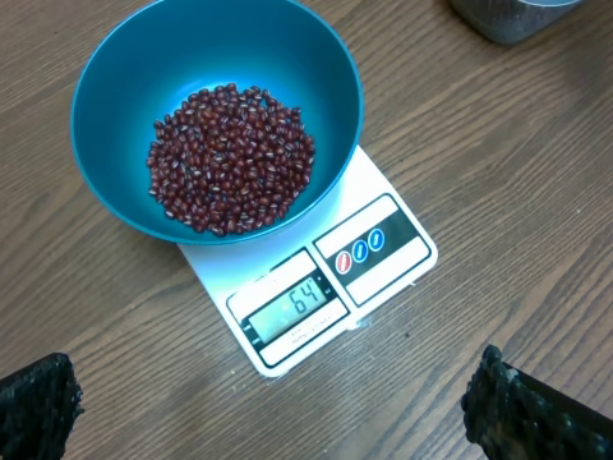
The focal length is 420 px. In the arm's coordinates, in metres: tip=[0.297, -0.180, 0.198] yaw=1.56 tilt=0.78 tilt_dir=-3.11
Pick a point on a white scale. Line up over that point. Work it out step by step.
White scale: at (296, 281)
Spot straight below the gripper: (287, 371)
Gap right in the image ~ 0.006 m
Gap up in the image ~ 0.060 m
Image right, in the arm's axes = (cos(yaw), sin(yaw)) = (cos(1.56), sin(1.56)) = (0.011, 1.000)
Image up, in the arm's axes = (-sin(yaw), cos(yaw)) = (-1.000, 0.011)
Move = gap right * image right + gap up * image up = 0.006 * (0.011, 1.000) + 0.060 * (-1.000, 0.011) = (-0.060, 0.007) m
Target = tip + move = (0.297, -0.180) + (-0.060, 0.007) = (0.237, -0.173) m
Distance to move = sqrt((-0.060)**2 + 0.007**2) = 0.060 m
Lined up to begin with (within 0.02 m)? 0.060 >= 0.02, so no
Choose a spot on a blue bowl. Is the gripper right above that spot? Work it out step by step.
Blue bowl: at (192, 45)
Spot straight below the gripper: (287, 371)
Gap right in the image ~ -0.067 m
Gap up in the image ~ 0.214 m
Image right, in the arm's axes = (cos(yaw), sin(yaw)) = (cos(1.56), sin(1.56)) = (0.011, 1.000)
Image up, in the arm's axes = (-sin(yaw), cos(yaw)) = (-1.000, 0.011)
Move = gap right * image right + gap up * image up = -0.067 * (0.011, 1.000) + 0.214 * (-1.000, 0.011) = (-0.215, -0.065) m
Target = tip + move = (0.297, -0.180) + (-0.215, -0.065) = (0.082, -0.245) m
Distance to move = sqrt((-0.215)**2 + (-0.065)**2) = 0.225 m
Lined up (within 0.02 m)? 0.225 >= 0.02, so no
